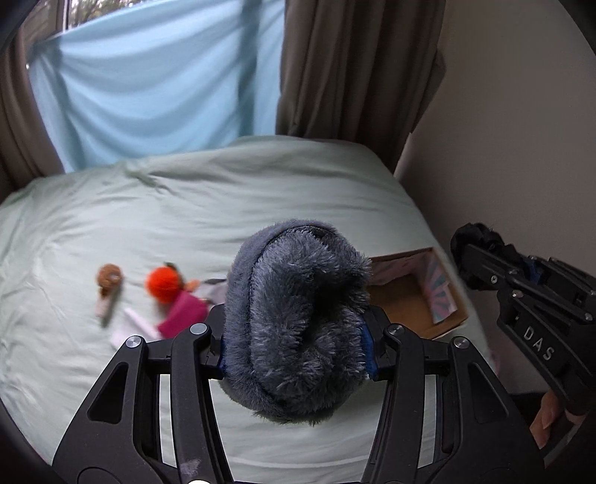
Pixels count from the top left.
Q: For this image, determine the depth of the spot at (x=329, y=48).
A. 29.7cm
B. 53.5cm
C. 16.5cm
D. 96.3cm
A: B. 53.5cm
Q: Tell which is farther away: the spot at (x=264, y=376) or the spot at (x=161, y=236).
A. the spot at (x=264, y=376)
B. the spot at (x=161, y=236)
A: B. the spot at (x=161, y=236)
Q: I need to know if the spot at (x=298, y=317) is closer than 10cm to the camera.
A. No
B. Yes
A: B. Yes
